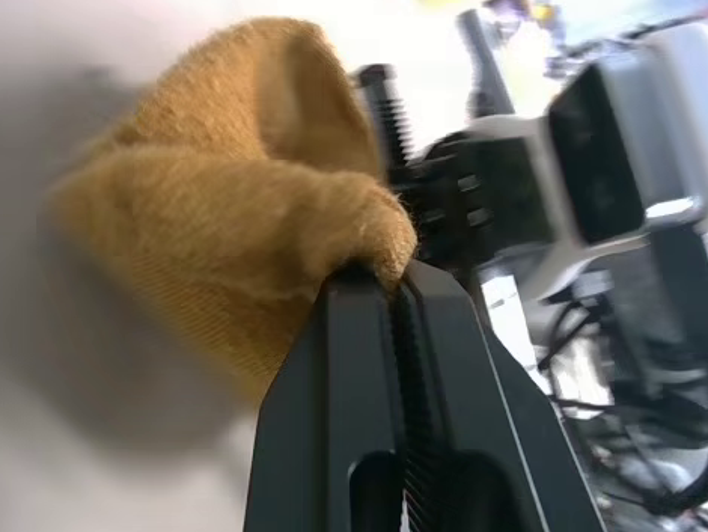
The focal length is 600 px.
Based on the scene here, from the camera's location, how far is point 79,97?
0.131m

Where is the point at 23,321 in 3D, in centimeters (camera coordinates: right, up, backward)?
(-6.0, -1.0, -10.4)

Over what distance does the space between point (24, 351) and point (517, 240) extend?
0.125 m

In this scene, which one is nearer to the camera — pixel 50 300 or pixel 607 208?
pixel 50 300

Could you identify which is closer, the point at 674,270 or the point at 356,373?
the point at 356,373

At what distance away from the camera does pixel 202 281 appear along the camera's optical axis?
0.097 m

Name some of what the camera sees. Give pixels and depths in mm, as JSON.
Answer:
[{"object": "knit fabric", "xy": [219, 217], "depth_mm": 88}]

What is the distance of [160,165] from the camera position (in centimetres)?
9.4

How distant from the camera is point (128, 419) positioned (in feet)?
0.387

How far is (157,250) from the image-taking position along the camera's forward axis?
94mm

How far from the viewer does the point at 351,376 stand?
0.066m

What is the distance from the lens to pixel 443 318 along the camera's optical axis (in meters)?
0.074

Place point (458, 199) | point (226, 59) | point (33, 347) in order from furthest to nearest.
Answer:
point (458, 199) → point (226, 59) → point (33, 347)

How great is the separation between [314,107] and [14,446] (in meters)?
0.109

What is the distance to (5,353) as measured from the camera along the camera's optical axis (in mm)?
101

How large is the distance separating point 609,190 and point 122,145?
0.352 feet

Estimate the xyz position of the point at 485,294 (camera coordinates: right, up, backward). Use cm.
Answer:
(3.6, -0.8, -16.9)

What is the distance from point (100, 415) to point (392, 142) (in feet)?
0.425
